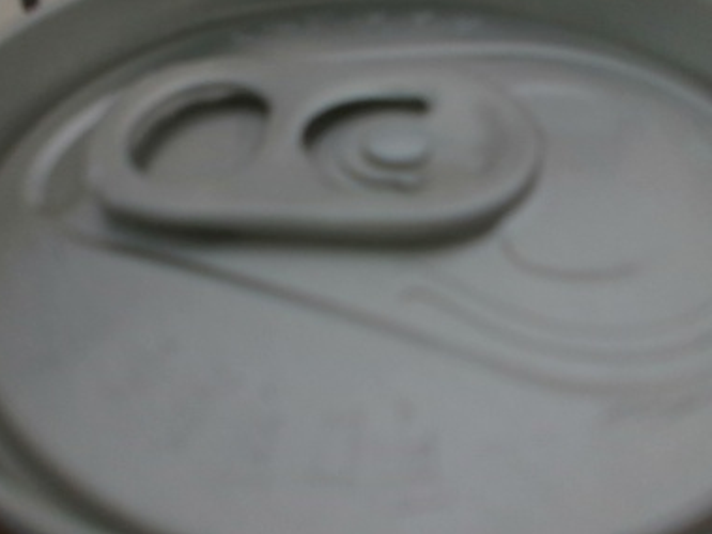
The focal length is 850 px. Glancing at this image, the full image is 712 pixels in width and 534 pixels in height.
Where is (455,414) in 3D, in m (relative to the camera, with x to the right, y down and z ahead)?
(0.017, 0.026, 0.150)

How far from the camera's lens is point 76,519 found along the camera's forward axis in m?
0.087

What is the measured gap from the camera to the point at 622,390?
16.1cm

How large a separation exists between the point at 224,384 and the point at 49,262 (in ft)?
0.119

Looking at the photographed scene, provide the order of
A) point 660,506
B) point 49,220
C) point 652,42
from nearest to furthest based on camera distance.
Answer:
point 660,506 → point 49,220 → point 652,42

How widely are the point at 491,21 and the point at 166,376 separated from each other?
9.9 centimetres

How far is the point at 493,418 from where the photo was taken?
0.488ft

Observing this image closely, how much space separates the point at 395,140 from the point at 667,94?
0.060 m

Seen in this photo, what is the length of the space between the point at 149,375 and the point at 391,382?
0.043 meters

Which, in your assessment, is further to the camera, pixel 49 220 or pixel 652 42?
pixel 652 42

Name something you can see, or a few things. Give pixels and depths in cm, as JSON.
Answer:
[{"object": "soda can", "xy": [371, 262], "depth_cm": 17.8}]

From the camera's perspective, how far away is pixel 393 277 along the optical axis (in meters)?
0.174

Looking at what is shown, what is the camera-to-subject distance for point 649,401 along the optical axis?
0.158 metres

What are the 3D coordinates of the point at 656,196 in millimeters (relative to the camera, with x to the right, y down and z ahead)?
(66, -16, 187)

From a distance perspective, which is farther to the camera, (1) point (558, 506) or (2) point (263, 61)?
(2) point (263, 61)

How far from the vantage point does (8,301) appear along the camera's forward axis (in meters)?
0.129

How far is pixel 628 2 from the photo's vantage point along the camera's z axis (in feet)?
0.555

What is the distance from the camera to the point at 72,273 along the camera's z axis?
151 millimetres
